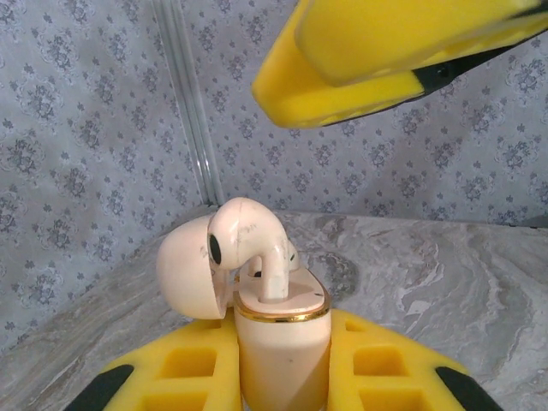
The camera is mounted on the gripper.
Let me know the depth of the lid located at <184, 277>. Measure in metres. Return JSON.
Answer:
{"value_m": 0.071}
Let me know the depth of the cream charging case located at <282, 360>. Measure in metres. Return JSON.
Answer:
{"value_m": 0.070}
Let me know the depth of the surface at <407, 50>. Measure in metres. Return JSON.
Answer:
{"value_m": 0.050}
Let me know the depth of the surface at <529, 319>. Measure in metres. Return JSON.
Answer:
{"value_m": 0.383}
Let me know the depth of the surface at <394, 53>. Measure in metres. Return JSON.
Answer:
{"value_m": 0.050}
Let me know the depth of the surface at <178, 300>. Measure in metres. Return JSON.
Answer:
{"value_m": 0.073}
